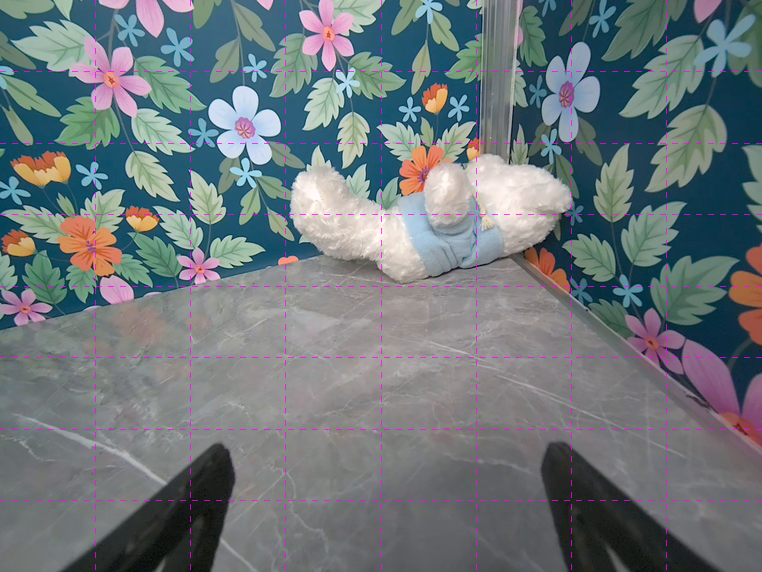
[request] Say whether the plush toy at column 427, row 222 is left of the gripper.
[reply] No.
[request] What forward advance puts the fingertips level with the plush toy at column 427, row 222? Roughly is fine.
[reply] 10 inches.
